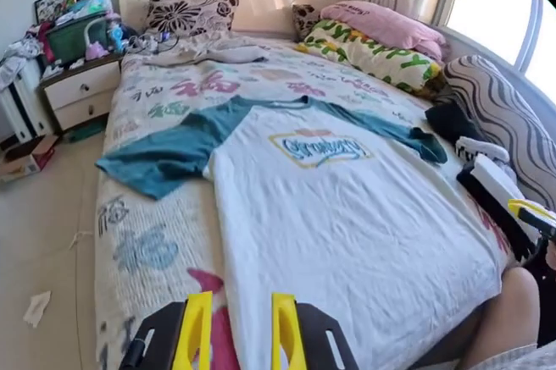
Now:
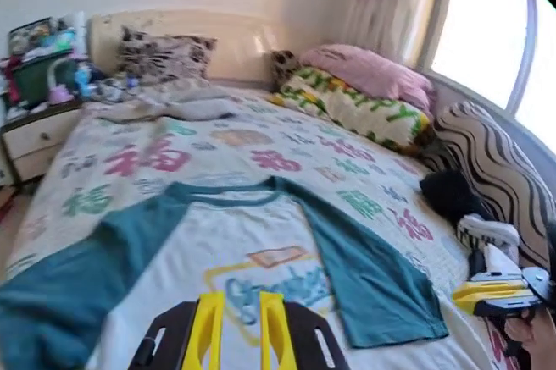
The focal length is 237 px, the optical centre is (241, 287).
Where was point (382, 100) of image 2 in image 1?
[398, 50]
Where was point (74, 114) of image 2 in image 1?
[112, 66]
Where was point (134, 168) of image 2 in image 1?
[197, 91]
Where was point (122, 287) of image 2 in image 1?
[215, 141]
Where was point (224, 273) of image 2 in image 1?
[280, 137]
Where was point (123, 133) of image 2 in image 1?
[174, 73]
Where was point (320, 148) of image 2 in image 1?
[341, 84]
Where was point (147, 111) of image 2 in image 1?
[190, 56]
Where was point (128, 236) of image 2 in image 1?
[213, 120]
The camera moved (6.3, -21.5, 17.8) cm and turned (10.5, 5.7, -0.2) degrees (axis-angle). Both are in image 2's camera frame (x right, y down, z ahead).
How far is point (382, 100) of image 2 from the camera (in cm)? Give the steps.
In image 1: (398, 50)
Lens distortion: too large to triangulate
Estimated depth ≈ 97.9 cm
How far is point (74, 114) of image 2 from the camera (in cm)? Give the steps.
In image 1: (112, 66)
Lens distortion: too large to triangulate
Estimated depth ≈ 98.0 cm
